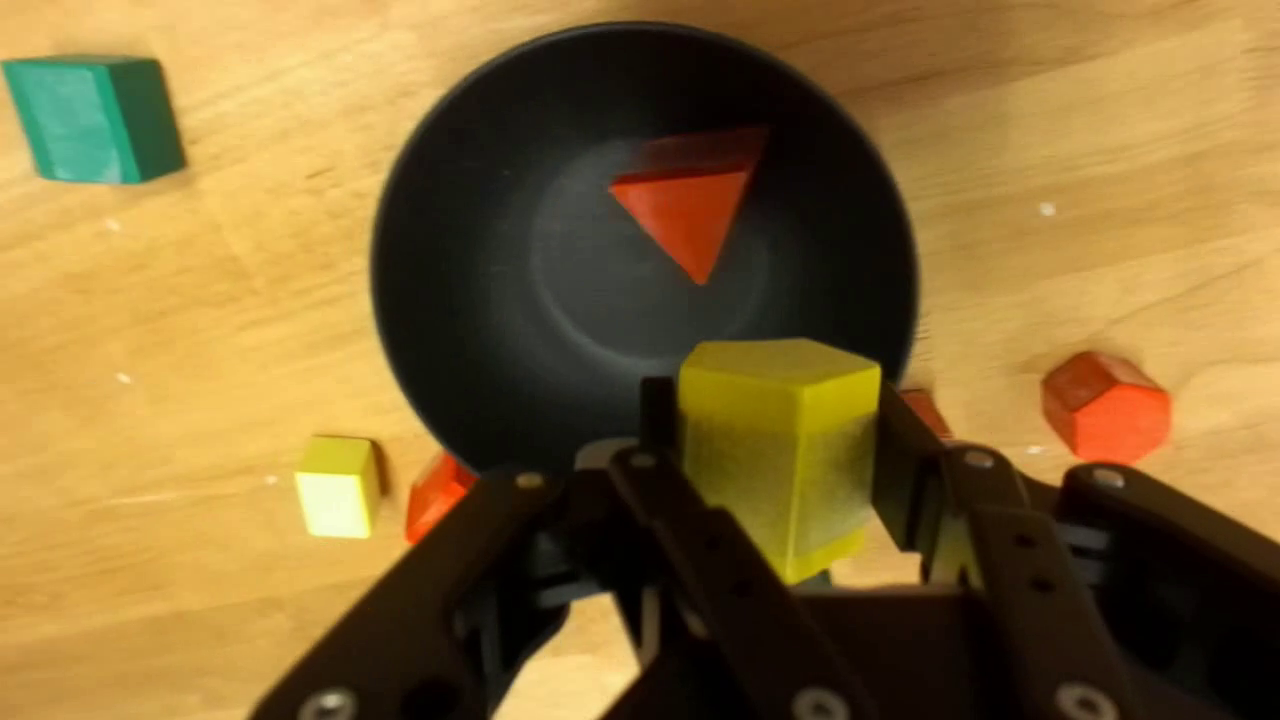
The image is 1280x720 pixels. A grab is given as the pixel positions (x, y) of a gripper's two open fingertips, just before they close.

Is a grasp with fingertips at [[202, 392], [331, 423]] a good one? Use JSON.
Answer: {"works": false, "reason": "misses"}

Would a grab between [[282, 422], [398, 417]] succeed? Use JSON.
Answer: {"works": false, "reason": "slips"}

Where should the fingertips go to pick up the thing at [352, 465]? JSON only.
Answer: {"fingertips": [[318, 398], [379, 542]]}

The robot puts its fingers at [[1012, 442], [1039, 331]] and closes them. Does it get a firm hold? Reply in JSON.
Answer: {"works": false, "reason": "slips"}

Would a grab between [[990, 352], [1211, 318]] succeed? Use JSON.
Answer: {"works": false, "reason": "slips"}

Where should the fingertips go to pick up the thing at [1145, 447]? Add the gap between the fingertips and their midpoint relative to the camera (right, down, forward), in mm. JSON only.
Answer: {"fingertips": [[1024, 440], [1158, 343]], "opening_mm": 61, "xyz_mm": [179, 12, 295]}

